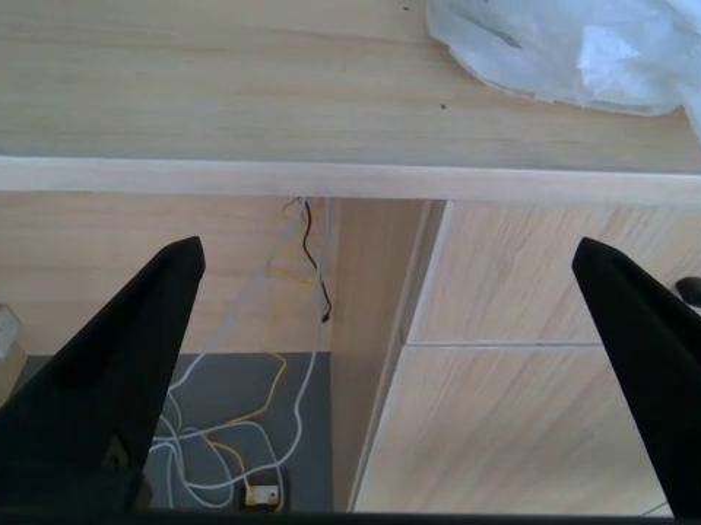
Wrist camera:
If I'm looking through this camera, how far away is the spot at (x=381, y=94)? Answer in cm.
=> 25.6 cm
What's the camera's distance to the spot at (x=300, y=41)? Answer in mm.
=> 279 mm
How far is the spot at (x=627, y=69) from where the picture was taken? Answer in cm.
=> 19.9 cm
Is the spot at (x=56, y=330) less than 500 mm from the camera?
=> no
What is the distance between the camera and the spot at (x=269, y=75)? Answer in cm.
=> 25.6 cm
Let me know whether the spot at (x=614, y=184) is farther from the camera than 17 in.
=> no
